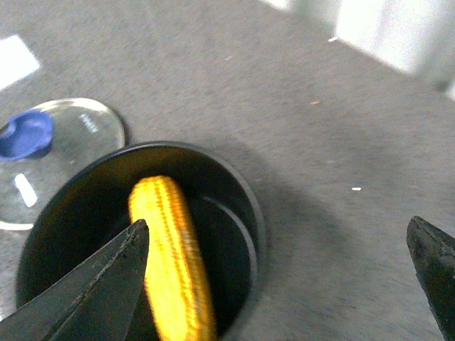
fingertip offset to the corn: 6.3 cm left, 12.6 cm down, 7.4 cm forward.
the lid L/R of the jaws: Left.
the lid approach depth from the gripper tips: 25.1 cm.
